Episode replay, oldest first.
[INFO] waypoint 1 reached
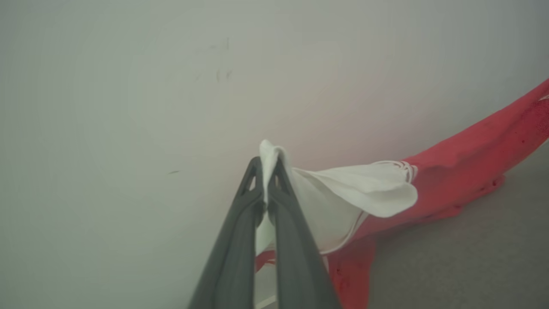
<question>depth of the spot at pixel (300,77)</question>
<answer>around 10.9 inches</answer>
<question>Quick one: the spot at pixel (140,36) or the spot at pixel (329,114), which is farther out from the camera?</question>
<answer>the spot at pixel (329,114)</answer>
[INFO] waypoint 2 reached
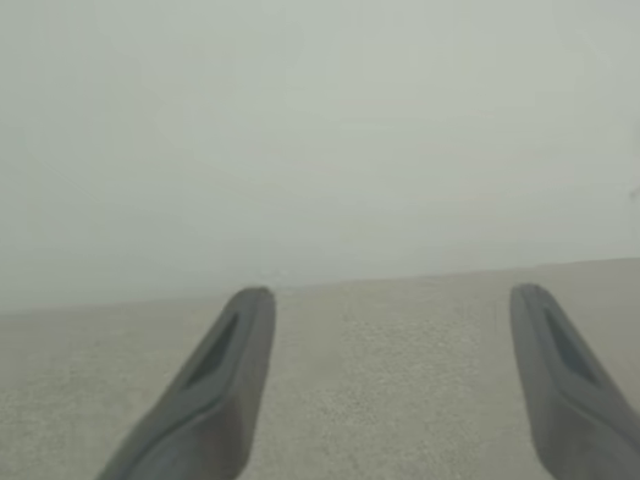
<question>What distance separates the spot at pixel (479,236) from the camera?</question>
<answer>around 27.5 inches</answer>
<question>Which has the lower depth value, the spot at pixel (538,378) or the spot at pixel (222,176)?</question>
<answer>the spot at pixel (538,378)</answer>
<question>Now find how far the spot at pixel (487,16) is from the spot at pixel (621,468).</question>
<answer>around 24.0 inches</answer>
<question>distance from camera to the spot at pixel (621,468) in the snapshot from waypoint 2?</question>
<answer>around 2.5 inches</answer>
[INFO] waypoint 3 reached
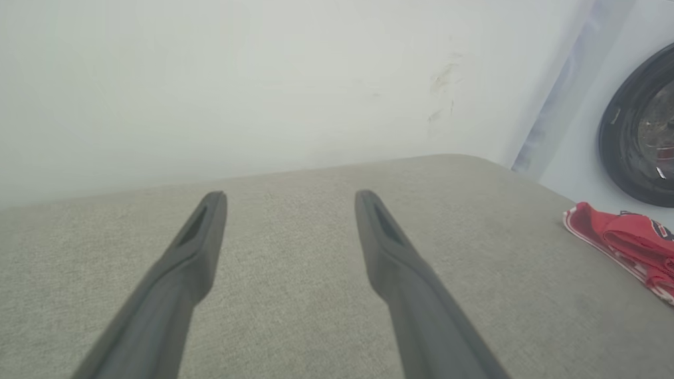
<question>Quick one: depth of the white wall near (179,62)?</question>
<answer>around 17.1 inches</answer>
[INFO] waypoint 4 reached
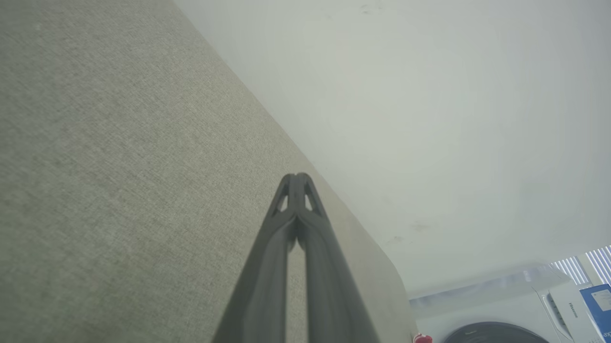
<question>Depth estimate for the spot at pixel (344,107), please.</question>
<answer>around 23.9 inches</answer>
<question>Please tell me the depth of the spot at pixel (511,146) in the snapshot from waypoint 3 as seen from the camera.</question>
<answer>around 42.4 inches</answer>
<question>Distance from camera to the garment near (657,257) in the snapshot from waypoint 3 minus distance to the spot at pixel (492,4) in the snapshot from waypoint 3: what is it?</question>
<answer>around -13.7 inches</answer>
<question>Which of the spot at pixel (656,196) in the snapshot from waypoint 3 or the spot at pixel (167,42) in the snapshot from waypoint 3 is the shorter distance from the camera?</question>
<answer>the spot at pixel (167,42) in the snapshot from waypoint 3</answer>
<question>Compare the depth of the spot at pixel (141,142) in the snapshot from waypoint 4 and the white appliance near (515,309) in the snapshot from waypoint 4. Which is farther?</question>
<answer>the white appliance near (515,309) in the snapshot from waypoint 4</answer>
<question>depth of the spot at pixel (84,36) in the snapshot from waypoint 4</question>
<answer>around 7.1 inches</answer>
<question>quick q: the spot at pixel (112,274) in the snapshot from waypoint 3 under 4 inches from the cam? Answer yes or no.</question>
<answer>no</answer>
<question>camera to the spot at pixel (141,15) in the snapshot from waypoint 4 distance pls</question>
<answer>around 10.0 inches</answer>
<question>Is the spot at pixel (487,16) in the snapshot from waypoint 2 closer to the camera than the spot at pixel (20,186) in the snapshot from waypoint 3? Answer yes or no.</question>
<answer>no</answer>
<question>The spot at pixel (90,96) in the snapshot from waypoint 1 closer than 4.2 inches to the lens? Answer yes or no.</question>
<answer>no</answer>
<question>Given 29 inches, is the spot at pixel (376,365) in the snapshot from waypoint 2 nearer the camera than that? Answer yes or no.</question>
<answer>yes</answer>
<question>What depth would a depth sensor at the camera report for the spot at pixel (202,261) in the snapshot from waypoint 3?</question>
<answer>around 3.1 inches</answer>
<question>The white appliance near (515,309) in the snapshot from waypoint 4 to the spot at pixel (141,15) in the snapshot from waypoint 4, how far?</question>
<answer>around 54.6 inches</answer>
